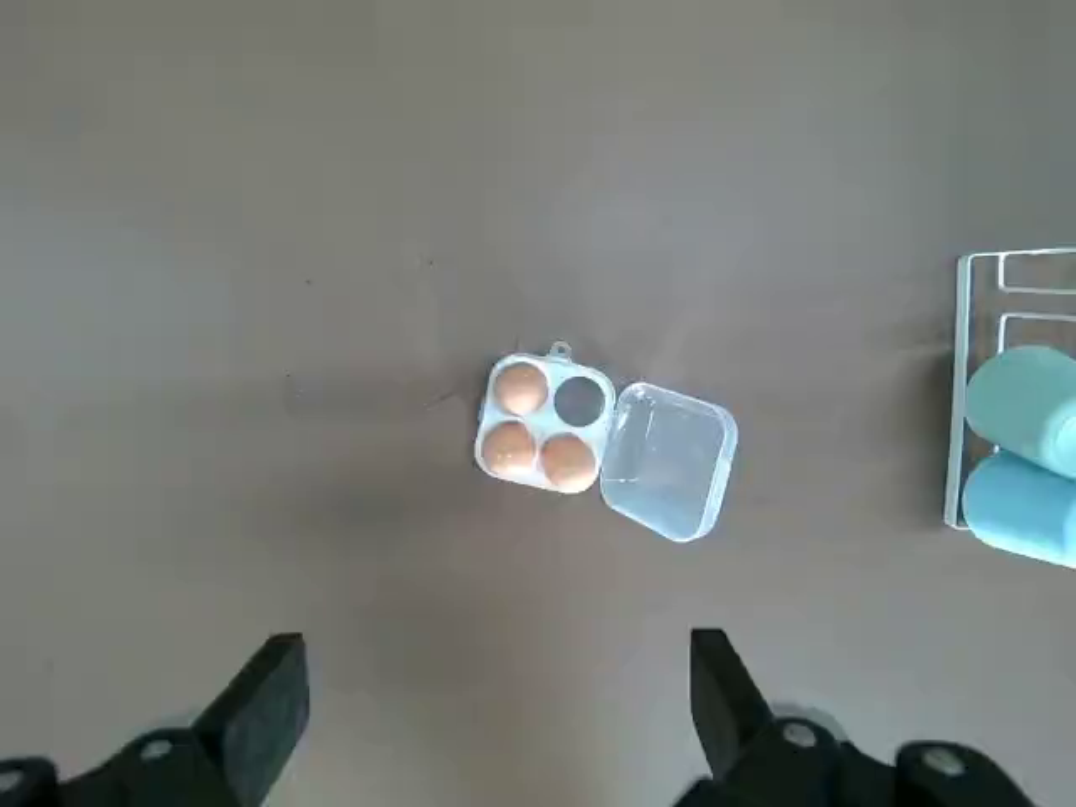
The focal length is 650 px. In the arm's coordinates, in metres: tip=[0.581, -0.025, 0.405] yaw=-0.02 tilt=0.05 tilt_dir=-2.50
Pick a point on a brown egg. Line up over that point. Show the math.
Brown egg: pixel (569, 463)
Where the gripper would land: (548, 408)
Offset right in the image ≈ 0.017 m
Offset up in the image ≈ -0.037 m
Image right, in the arm's axes = (cos(yaw), sin(yaw)) = (cos(-0.02), sin(-0.02)) = (1.000, -0.020)
Image up, in the arm's axes = (-sin(yaw), cos(yaw)) = (0.020, 1.000)
Move = offset right * image right + offset up * image up = 0.017 * (1.000, -0.020) + (-0.037) * (0.020, 1.000) = (0.016, -0.037) m
Goal = tip + move = (0.581, -0.025) + (0.016, -0.037) = (0.597, -0.062) m
Distance to move = sqrt(0.016^2 + (-0.037)^2) = 0.040 m
Lined up to begin with (within 0.02 m)? 0.040 >= 0.02, so no
